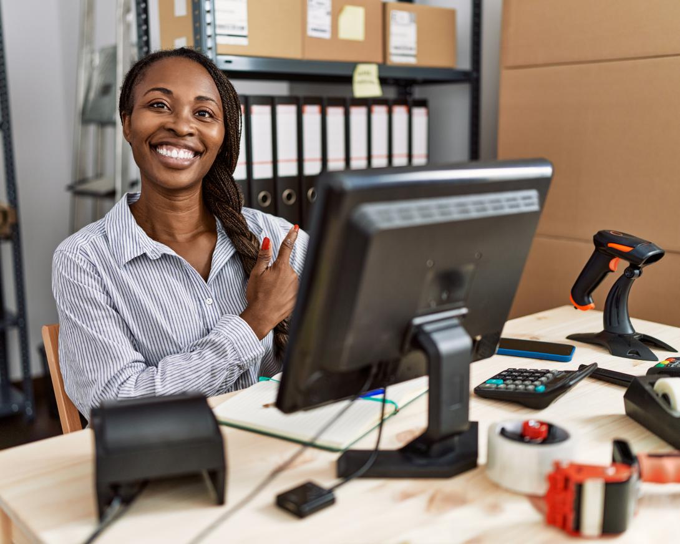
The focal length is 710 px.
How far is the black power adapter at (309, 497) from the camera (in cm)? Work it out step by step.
Endpoints: (282, 510), (331, 488)
True span ≈ 5.7 cm
Span in the image = √((331 - 282)² + (510 - 488)²) = 54 px
Distance = focal length · true span / span in the image = 710 · 5.7 / 54 = 74.9 cm
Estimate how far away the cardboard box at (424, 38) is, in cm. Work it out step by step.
Endpoints: (384, 34), (456, 34)
True span ≈ 21.8 cm
Span in the image = 456 - 384 = 72 px
Distance = focal length · true span / span in the image = 710 · 21.8 / 72 = 215.0 cm
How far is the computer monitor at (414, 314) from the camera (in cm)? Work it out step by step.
Endpoints: (436, 166), (376, 478)
True span ≈ 34.3 cm
Span in the image = √((436 - 376)² + (478 - 166)²) = 318 px
Distance = focal length · true span / span in the image = 710 · 34.3 / 318 = 76.6 cm
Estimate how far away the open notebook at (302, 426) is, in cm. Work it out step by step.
Endpoints: (215, 408), (407, 406)
True span ≈ 26.3 cm
Span in the image = √((407 - 215)² + (408 - 406)²) = 192 px
Distance = focal length · true span / span in the image = 710 · 26.3 / 192 = 97.3 cm
